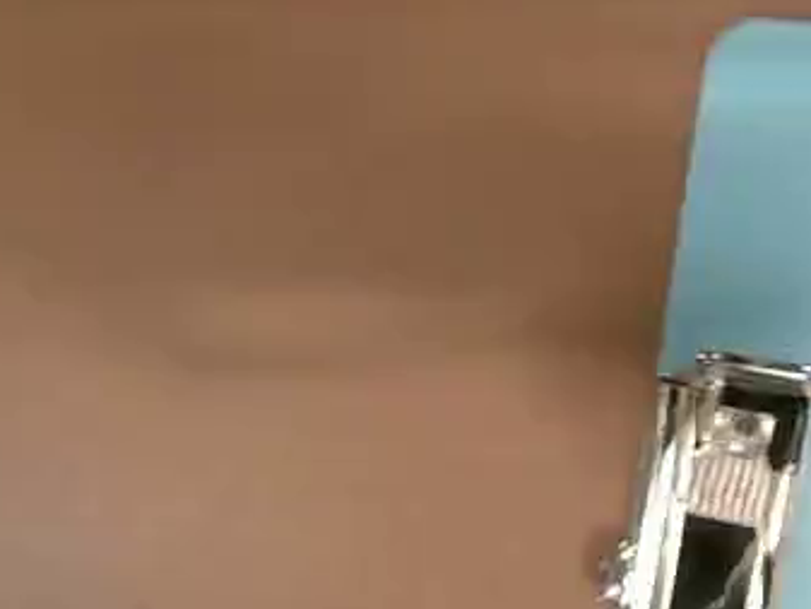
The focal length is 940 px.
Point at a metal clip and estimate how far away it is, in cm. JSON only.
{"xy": [720, 465], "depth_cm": 18.9}
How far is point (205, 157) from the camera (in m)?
0.21
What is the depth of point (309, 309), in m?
0.21
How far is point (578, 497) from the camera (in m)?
0.20
